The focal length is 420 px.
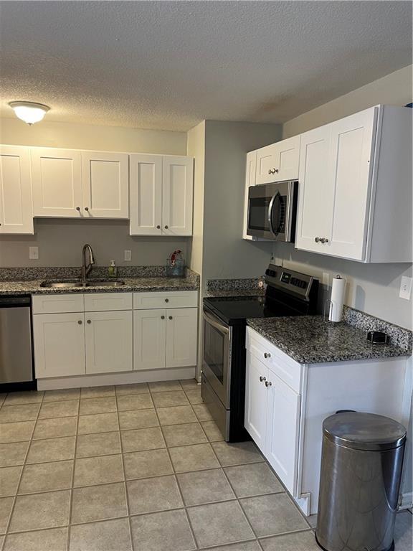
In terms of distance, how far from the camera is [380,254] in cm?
212

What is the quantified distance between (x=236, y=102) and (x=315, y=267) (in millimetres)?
1351

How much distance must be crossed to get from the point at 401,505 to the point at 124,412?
203 centimetres

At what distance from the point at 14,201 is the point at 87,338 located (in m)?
1.36

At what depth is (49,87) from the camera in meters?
2.73

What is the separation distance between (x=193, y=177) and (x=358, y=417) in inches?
105

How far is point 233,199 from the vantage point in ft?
12.3

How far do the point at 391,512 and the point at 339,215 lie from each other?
148 centimetres

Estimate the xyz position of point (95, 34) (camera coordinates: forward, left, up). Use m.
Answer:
(1.90, 0.51, 1.10)

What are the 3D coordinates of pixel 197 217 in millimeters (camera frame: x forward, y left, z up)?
(3885, 84, 539)

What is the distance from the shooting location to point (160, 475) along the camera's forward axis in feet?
8.29

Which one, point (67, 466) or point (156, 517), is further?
point (67, 466)

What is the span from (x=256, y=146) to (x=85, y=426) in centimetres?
273

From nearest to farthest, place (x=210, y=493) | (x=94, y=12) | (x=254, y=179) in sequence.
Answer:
1. (x=94, y=12)
2. (x=210, y=493)
3. (x=254, y=179)

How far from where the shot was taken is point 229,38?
191 cm

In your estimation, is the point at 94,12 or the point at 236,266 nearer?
the point at 94,12

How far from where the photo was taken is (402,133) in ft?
6.67

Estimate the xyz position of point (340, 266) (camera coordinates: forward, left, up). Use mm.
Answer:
(2834, -911, 61)

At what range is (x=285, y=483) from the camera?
227 cm

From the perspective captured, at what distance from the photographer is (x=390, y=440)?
72.0 inches

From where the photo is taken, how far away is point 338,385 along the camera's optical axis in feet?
7.00

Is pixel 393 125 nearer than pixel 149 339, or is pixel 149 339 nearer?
pixel 393 125

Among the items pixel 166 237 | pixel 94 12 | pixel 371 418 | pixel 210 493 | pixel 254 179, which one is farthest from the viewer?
pixel 166 237
